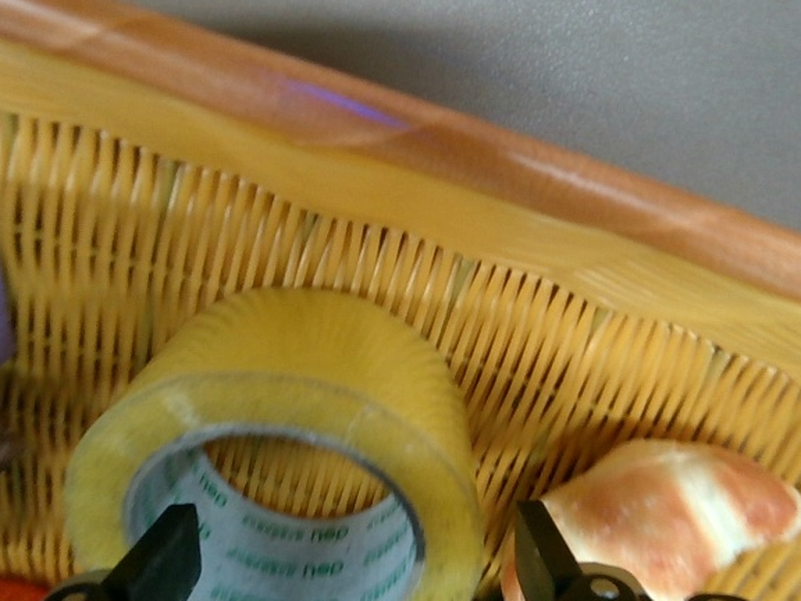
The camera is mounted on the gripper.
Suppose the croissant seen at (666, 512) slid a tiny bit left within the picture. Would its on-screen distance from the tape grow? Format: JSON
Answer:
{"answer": "no"}
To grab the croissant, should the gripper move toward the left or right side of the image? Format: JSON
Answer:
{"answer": "right"}
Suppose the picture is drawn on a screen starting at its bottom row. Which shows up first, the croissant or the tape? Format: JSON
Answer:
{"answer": "the croissant"}
